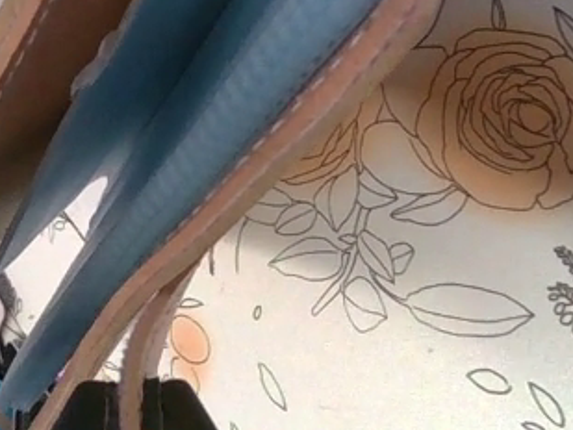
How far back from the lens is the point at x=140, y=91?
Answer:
8.4 centimetres
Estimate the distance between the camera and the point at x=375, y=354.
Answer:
14.5 centimetres
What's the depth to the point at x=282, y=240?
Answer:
15.4 centimetres
